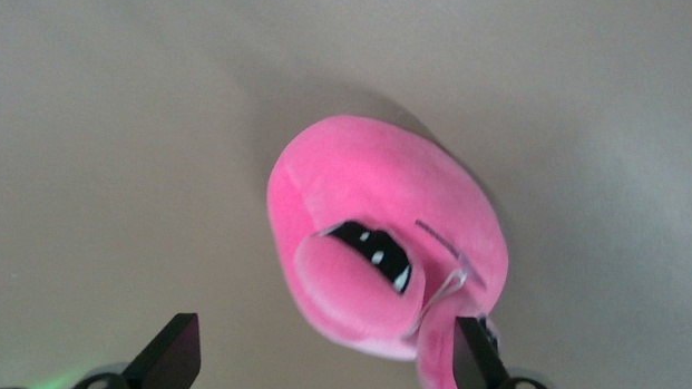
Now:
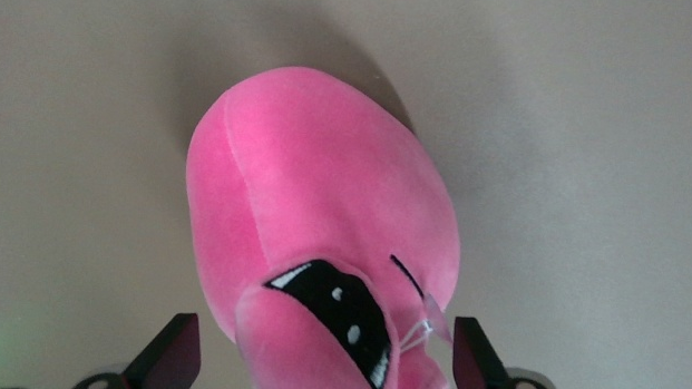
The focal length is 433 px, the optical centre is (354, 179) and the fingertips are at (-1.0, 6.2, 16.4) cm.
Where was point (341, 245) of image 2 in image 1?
[371, 214]
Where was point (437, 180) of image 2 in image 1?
[459, 172]
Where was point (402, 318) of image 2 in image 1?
[437, 268]
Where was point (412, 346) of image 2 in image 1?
[450, 291]
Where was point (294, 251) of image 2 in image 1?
[336, 220]
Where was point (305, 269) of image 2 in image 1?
[341, 225]
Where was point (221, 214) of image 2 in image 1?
[290, 223]
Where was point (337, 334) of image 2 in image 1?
[363, 255]
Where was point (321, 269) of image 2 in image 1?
[352, 224]
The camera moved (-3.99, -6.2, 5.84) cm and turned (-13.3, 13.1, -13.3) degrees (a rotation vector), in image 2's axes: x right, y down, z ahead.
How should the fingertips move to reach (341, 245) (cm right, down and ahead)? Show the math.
Match in image 1: (371, 214)
Lens distortion: small
Corrected for the turn = (371, 214) rotated by (13.3, -13.1, 13.3) degrees = (274, 104)
Disparity in y = 104 - 245 = -141 px
Pixels from centre = 104 - 179 = -75 px
Depth = (focal length × move down - pixels from centre × move ahead) / disparity = (433 × (-6.2) - (-75) × 5.84) / (-141) = (-2684.6 - (-438)) / (-141) = -2246.6 / (-141) = 15.9 cm
Right of the camera = (x - centre x) × depth / focal length = (341 - 354) × 15.9 / 433 = -0.5 cm
Down from the camera = (y - centre y) × depth / focal length = (245 - 179) × 15.9 / 433 = 2.4 cm
Offset = (right, down, depth) - fingertips = (-0.5, 2.4, 15.9) - (-1.0, 6.2, 16.4) = (0.5, -3.8, -0.5) cm
Would the fingertips close on that exact spot? no
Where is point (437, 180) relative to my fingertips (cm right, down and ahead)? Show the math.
Match in image 1: (459, 172)
Lens distortion: small
Corrected for the turn = (459, 172) rotated by (13.3, -13.1, 13.3) degrees = (370, 85)
Disparity in y = 85 - 180 = -95 px
Pixels from centre = 85 - 179 = -94 px
Depth = (focal length × move down - pixels from centre × move ahead) / disparity = (433 × (-6.2) - (-94) × 5.84) / (-95) = (-2684.6 - (-548.96)) / (-95) = -2135.64 / (-95) = 22.5 cm
Right of the camera = (x - centre x) × depth / focal length = (437 - 354) × 22.5 / 433 = 4.3 cm
Down from the camera = (y - centre y) × depth / focal length = (180 - 179) × 22.5 / 433 = 0.1 cm
Offset = (right, down, depth) - fingertips = (4.3, 0.1, 22.5) - (-1.0, 6.2, 16.4) = (5.3, -6.1, 6.1) cm
Would the fingertips close on that exact spot? no
